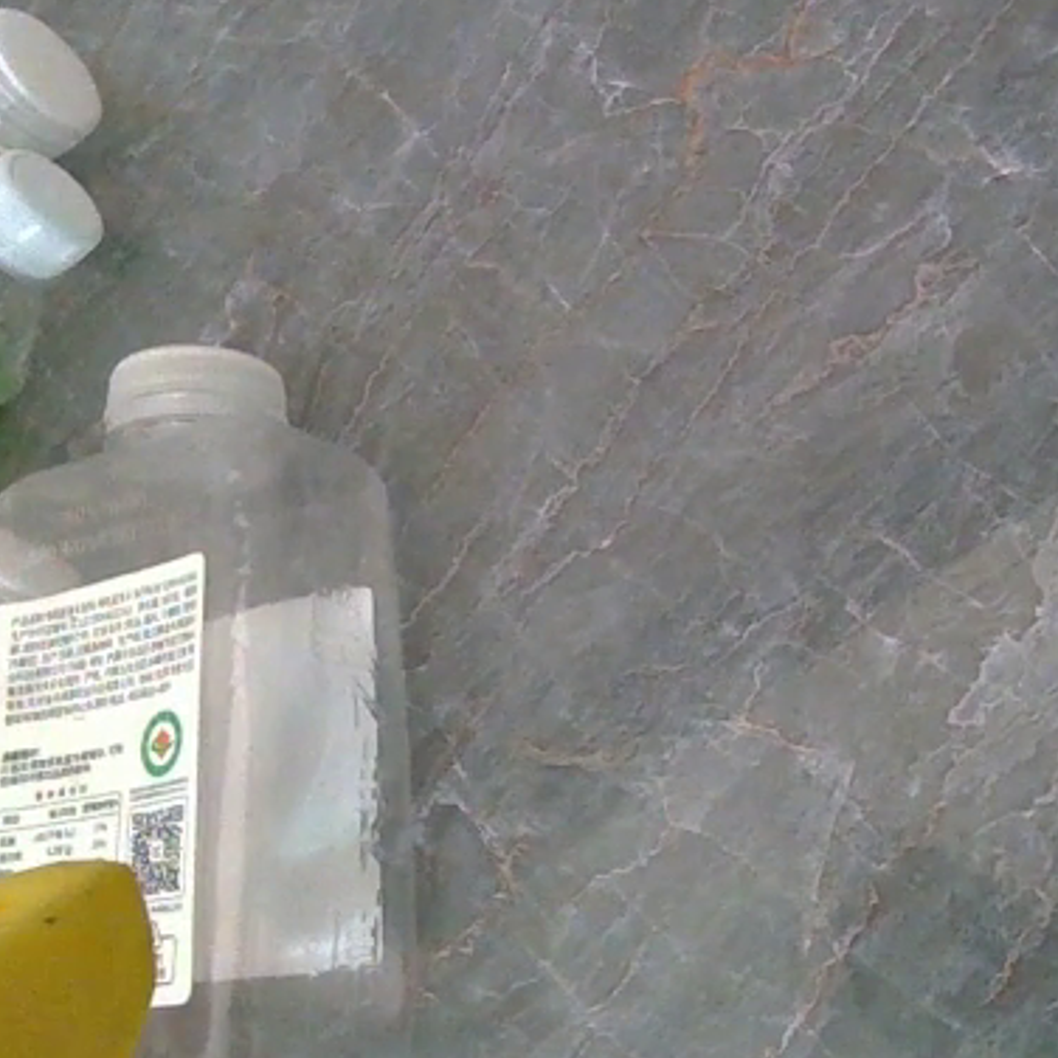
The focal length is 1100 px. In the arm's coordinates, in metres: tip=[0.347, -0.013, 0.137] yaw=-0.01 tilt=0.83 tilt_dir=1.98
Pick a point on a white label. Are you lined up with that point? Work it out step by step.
White label: at (91, 718)
Where the gripper would land if it went straight down: (968, 865)
Offset right in the picture ~ -0.162 m
Offset up in the picture ~ 0.027 m
Picture right, in the arm's axes = (cos(yaw), sin(yaw)) = (cos(-0.01), sin(-0.01)) = (1.000, -0.010)
Picture up, in the arm's axes = (-sin(yaw), cos(yaw)) = (0.010, 1.000)
Move = offset right * picture right + offset up * picture up = -0.162 * (1.000, -0.010) + 0.027 * (0.010, 1.000) = (-0.162, 0.029) m
Target = tip + move = (0.347, -0.013) + (-0.162, 0.029) = (0.185, 0.016) m
Distance to move = sqrt((-0.162)**2 + 0.029**2) = 0.165 m
Lined up (within 0.02 m)? 0.165 >= 0.02, so no
